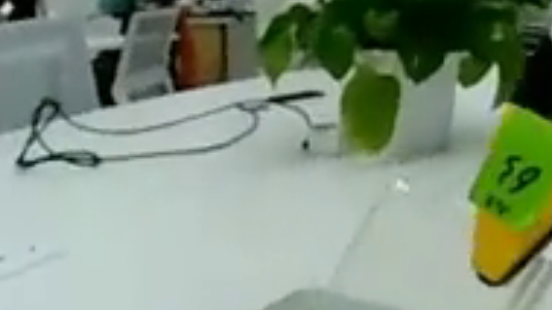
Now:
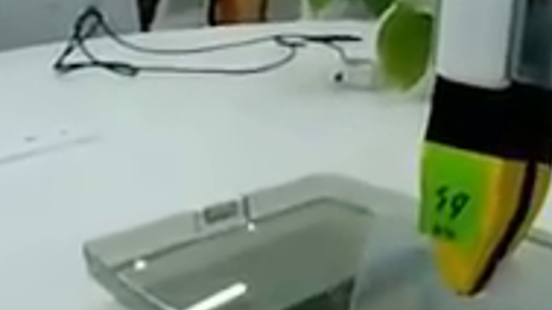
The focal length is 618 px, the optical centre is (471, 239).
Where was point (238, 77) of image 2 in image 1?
[201, 156]
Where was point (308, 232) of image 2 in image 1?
out of view
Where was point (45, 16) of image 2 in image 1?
[5, 91]
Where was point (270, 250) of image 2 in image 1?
out of view
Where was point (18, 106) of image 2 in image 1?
out of view
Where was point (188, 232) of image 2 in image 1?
out of view
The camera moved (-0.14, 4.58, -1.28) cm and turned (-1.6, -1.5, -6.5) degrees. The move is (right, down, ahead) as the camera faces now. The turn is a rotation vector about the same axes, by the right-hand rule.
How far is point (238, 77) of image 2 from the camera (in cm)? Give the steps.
Match in image 1: (201, 156)
Lens distortion: too large to triangulate
Depth ≈ 72.1 cm
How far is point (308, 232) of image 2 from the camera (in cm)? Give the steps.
Match in image 1: out of view, so can't triangulate
Depth ≈ 30.3 cm
